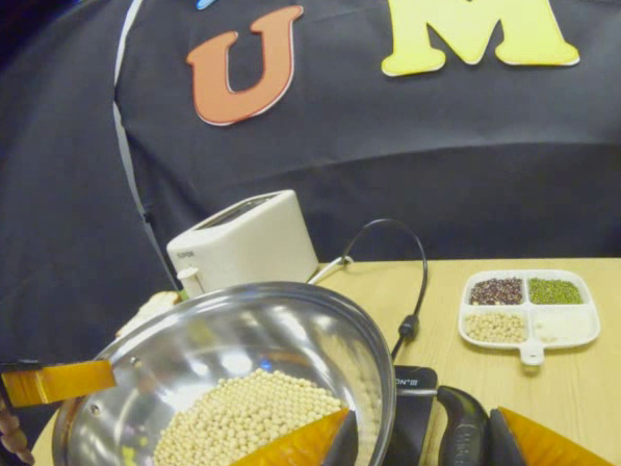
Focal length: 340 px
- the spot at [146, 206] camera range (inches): 33.1
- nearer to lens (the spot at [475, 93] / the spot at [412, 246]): spot at [475, 93]
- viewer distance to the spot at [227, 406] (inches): 9.7
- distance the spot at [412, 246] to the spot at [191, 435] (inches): 21.6
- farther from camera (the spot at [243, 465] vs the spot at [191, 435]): spot at [191, 435]
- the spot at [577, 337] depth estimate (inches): 9.1
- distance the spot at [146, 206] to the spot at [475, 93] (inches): 32.3
